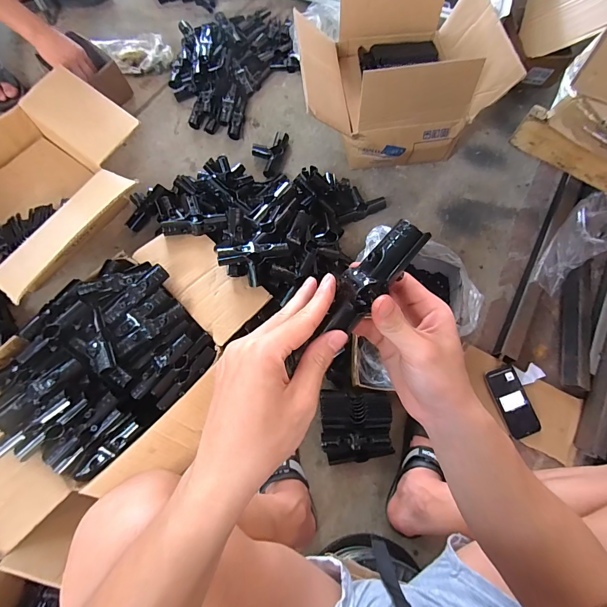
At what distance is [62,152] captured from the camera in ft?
2.790

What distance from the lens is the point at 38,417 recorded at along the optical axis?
1.778 ft

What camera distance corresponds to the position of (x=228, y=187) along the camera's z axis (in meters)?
0.750

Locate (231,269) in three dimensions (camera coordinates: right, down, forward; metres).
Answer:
(-0.138, -0.068, 0.652)

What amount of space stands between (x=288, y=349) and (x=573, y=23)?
1.222 m

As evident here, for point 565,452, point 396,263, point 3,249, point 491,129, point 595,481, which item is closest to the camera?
point 396,263

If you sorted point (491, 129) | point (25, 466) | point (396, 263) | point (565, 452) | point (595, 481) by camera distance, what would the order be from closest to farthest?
point (396, 263), point (595, 481), point (25, 466), point (565, 452), point (491, 129)

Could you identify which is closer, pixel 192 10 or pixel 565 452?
pixel 565 452

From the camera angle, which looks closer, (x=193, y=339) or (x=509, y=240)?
(x=193, y=339)

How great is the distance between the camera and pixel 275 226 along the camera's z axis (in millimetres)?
677

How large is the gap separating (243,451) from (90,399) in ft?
1.509

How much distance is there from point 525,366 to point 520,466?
0.534 m

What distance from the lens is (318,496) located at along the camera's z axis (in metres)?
0.683

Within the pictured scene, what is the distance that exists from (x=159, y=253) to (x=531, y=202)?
95.2 centimetres

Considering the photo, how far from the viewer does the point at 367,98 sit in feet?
2.333

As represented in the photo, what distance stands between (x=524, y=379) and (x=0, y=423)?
0.963m

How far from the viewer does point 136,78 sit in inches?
40.41

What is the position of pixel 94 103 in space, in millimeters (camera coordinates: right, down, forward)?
(-468, -453, 750)

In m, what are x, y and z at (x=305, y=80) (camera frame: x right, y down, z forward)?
(0.006, -0.497, 0.721)

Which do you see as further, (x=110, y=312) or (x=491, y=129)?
(x=491, y=129)

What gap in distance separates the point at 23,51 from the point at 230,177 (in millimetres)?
840

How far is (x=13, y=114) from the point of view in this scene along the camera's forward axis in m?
0.799

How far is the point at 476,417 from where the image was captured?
0.899ft
